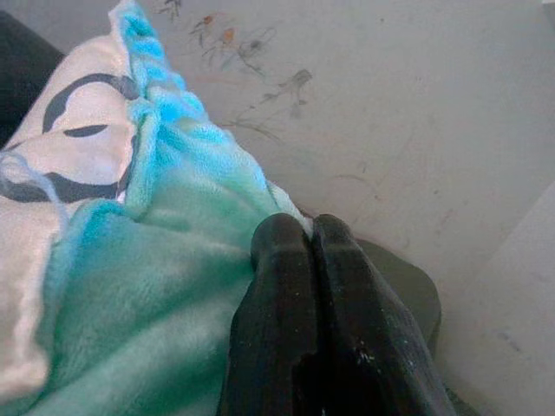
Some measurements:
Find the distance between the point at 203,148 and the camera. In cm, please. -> about 12.3 centimetres
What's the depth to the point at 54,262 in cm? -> about 6.8 centimetres
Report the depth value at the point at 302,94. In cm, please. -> about 77.3 centimetres
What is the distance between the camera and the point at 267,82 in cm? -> about 75.1 centimetres
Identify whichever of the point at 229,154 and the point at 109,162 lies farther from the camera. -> the point at 229,154
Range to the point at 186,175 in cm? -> about 11.4 centimetres
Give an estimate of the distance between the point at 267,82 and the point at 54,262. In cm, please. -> about 73.8 centimetres
